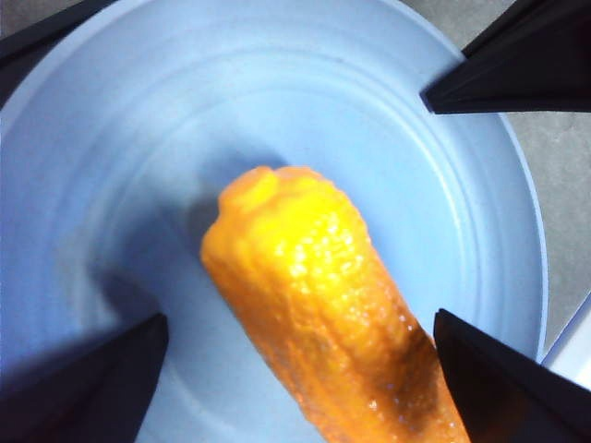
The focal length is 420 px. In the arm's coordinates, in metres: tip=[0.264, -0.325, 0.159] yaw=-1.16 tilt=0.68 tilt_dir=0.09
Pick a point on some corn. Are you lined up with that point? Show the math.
Corn: at (314, 295)
Where the gripper would land if lowered vertically: (305, 322)
Offset right in the picture ≈ -0.002 m
Offset up in the picture ≈ 0.006 m
Picture right, in the arm's axes = (cos(yaw), sin(yaw)) = (cos(-1.16), sin(-1.16)) = (0.399, -0.917)
Picture up, in the arm's axes = (-sin(yaw), cos(yaw)) = (0.917, 0.399)
Move = offset right × picture right + offset up × picture up = -0.002 × (0.399, -0.917) + 0.006 × (0.917, 0.399) = (0.005, 0.004) m
Target = tip + move = (0.264, -0.325) + (0.005, 0.004) = (0.269, -0.321) m
Length of the move = √(0.005² + 0.004²) = 0.006 m
Lined up (within 0.02 m)? 0.006 < 0.02, so yes
